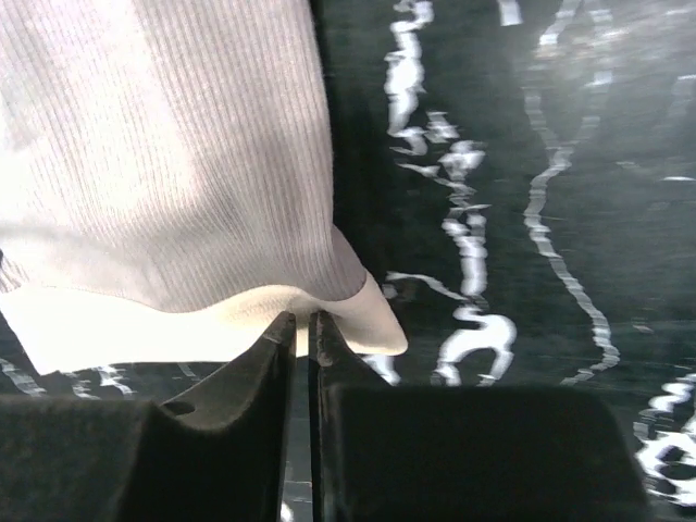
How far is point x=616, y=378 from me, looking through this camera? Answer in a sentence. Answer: Point x=616, y=378 lies at roughly 14.7 cm from the camera.
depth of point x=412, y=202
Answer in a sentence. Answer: The camera is separated from point x=412, y=202 by 12.3 cm.
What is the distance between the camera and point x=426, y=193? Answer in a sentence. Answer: Measured from the camera, point x=426, y=193 is 12.1 cm away.
